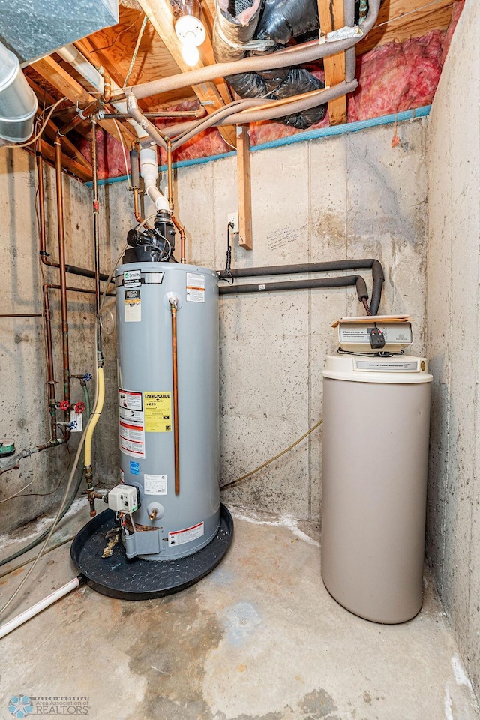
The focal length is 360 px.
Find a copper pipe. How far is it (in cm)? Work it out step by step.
Pixel: (63, 274)
Edge pixels: (58, 137), (67, 432)
Apparent size = √((67 - 58)² + (432 - 137)²) = 295 px
Physical size ≈ 174.8 cm
Depth = focal length · physical size / apparent size = 360 · 174.8 / 295 = 213.3 cm
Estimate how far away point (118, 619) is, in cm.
149.6
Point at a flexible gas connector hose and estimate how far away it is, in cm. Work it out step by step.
Pixel: (94, 416)
Edge pixels: (85, 466), (103, 368)
Apparent size = √((103 - 85)² + (466 - 368)²) = 100 px
Physical size ≈ 51.9 cm
Depth = focal length · physical size / apparent size = 360 · 51.9 / 100 = 186.8 cm
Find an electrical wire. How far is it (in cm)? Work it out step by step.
Pixel: (272, 458)
Edge pixels: (220, 489), (322, 421)
Apparent size = √((322 - 220)² + (489 - 421)²) = 123 px
Physical size ≈ 78.0 cm
Depth = focal length · physical size / apparent size = 360 · 78.0 / 123 = 228.3 cm
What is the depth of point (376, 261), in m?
1.921
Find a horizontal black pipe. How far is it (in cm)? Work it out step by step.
Pixel: (319, 269)
Edge pixels: (220, 271), (383, 277)
Apparent size = √((383 - 220)² + (277 - 271)²) = 163 px
Physical size ≈ 91.4 cm
Depth = focal length · physical size / apparent size = 360 · 91.4 / 163 = 201.9 cm
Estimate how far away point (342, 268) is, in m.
2.011
